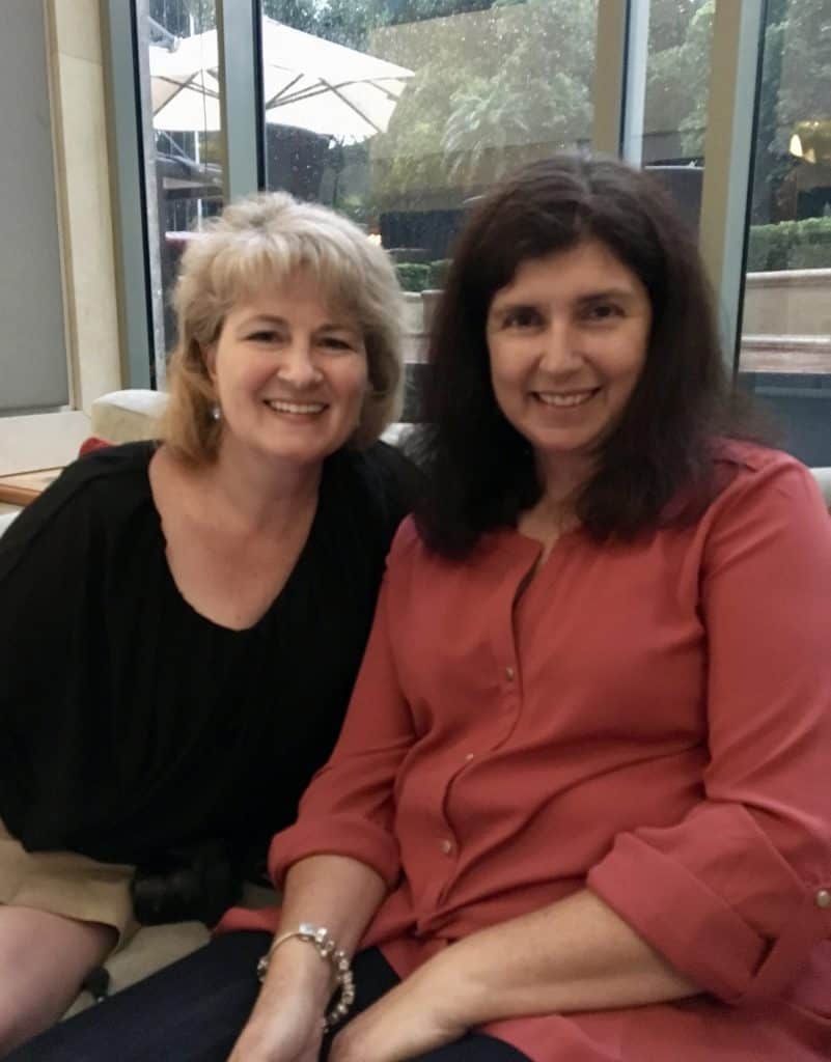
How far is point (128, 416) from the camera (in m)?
1.96
